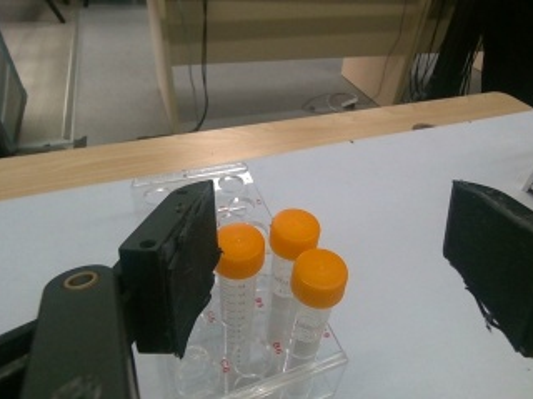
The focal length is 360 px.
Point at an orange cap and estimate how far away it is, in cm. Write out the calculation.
Pixel: (320, 271)
Edges: (319, 250), (319, 308)
Span in pixels = 308 - 250 = 58 px
Real span ~ 2.2 cm
Depth = focal length * real span / span in pixels = 360 * 2.2 / 58 = 13.7 cm
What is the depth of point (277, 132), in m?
0.481
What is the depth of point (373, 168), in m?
0.401
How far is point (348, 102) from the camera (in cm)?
208.9
